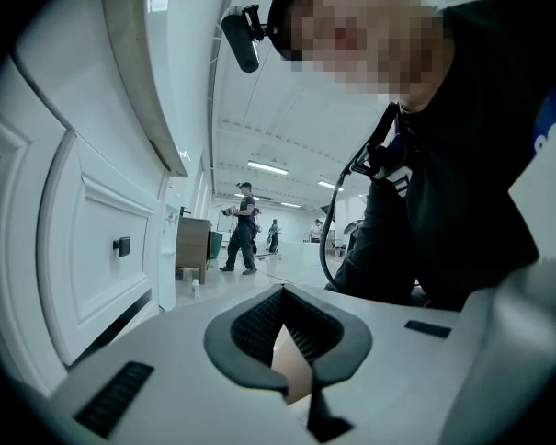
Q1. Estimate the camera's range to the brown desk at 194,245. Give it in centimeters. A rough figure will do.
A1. The camera is 138cm from the brown desk at 194,245.

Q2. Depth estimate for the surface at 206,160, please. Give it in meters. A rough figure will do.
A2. I'd say 3.31m.

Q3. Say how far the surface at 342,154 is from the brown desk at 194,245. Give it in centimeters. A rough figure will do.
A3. Somewhere around 388cm.

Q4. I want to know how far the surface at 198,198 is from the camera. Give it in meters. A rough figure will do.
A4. 3.54m, roughly.

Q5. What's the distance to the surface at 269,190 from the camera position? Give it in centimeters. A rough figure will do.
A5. I'd estimate 487cm.

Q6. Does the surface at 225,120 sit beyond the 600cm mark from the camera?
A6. no

